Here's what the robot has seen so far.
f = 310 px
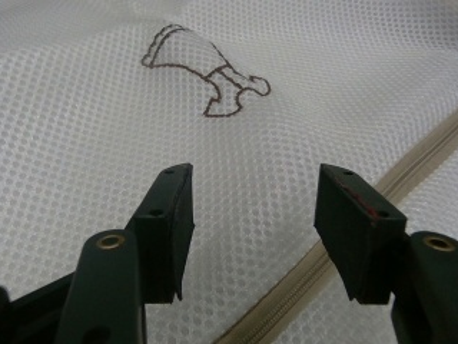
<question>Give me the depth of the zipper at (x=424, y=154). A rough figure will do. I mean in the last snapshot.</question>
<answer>16 cm</answer>
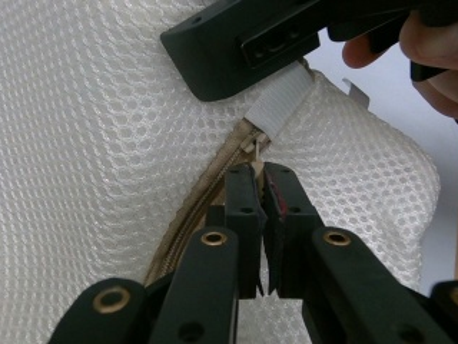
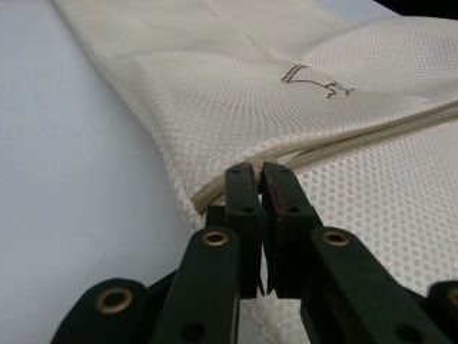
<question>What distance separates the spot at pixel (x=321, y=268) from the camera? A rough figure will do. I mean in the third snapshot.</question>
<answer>7 cm</answer>
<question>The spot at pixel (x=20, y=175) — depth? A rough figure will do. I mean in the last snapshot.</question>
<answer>19 cm</answer>
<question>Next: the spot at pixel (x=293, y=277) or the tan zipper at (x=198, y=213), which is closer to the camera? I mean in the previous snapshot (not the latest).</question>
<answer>the spot at pixel (x=293, y=277)</answer>
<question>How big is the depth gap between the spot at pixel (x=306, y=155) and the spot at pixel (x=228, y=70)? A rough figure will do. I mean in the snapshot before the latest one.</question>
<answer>3 cm</answer>
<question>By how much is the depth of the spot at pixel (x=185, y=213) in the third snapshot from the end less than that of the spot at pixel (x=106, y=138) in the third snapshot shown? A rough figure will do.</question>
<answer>14 cm</answer>
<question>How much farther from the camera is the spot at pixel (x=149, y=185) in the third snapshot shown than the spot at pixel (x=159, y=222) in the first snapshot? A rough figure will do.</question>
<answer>14 cm</answer>
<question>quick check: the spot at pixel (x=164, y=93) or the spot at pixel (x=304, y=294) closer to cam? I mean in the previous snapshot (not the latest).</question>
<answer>the spot at pixel (x=304, y=294)</answer>
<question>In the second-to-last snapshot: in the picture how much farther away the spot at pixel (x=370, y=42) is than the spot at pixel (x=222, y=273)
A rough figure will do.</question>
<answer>6 cm</answer>
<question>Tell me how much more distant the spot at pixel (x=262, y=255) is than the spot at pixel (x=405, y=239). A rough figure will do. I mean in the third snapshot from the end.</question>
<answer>5 cm</answer>
